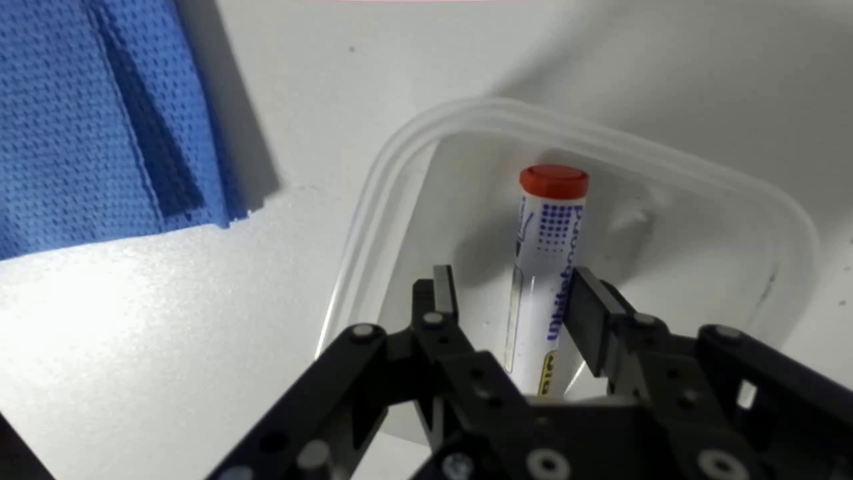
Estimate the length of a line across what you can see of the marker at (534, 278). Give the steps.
Real size ~ 1.8 cm
Edge pixels: (513, 277), (568, 282)
Size in pixels = sqrt((568 - 513)**2 + (282 - 277)**2) = 55 px
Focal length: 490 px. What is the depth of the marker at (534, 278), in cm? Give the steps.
Distance from the camera = focal length * real size / size in pixels = 490 * 1.8 / 55 = 16.0 cm
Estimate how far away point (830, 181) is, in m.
0.164
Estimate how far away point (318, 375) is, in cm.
10.3
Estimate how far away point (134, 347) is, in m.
0.210
